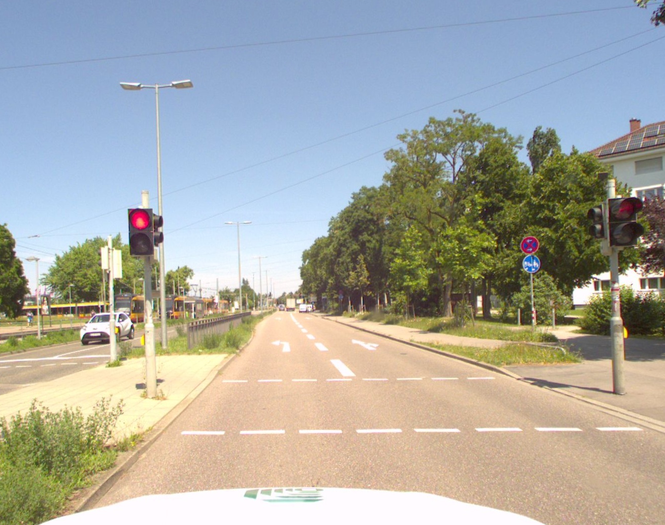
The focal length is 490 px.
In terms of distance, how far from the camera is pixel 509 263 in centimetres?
3232

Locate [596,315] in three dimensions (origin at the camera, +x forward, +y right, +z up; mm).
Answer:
(19115, 9484, -2007)

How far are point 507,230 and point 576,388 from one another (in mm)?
28629

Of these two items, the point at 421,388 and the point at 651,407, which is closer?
the point at 651,407

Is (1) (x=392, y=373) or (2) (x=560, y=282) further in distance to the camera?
(2) (x=560, y=282)

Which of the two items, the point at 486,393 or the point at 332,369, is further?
the point at 332,369

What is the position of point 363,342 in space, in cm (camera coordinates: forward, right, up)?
(1971, 111, -319)

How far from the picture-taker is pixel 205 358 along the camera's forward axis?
12.8 metres

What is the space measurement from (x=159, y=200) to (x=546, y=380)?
1194 centimetres

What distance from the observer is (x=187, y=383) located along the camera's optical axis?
883cm

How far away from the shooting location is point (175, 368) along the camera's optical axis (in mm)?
10853

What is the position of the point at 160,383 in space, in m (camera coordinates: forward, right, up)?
(8.87, -3.33, -2.28)

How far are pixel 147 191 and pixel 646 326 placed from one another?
58.5 feet

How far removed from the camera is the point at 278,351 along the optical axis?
1589 cm

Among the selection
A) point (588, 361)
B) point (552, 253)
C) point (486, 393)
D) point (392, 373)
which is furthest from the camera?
point (552, 253)

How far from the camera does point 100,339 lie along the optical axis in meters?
21.8

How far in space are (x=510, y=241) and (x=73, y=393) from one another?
36012 millimetres

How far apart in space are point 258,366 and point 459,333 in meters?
11.3

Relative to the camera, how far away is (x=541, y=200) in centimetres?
3163

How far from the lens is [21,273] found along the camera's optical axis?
7273 cm

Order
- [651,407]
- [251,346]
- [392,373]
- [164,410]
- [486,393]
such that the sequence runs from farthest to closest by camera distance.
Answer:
[251,346]
[392,373]
[486,393]
[651,407]
[164,410]

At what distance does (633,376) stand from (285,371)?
6.62 metres

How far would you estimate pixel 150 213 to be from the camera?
756 cm
